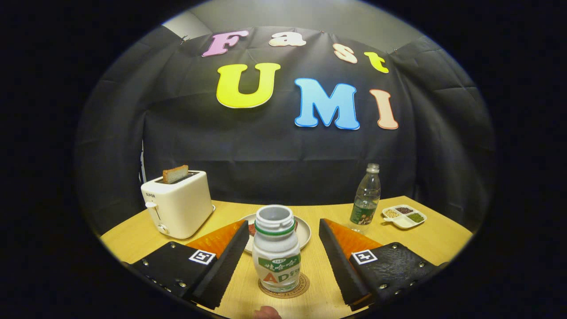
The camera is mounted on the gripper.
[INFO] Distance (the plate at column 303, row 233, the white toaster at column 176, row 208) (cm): 32.4
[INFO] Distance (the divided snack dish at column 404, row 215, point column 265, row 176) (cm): 57.2
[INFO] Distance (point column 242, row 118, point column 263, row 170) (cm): 27.4
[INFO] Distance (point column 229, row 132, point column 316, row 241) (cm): 56.2
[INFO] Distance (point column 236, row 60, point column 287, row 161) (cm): 68.4
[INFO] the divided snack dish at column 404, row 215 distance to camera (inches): 13.2
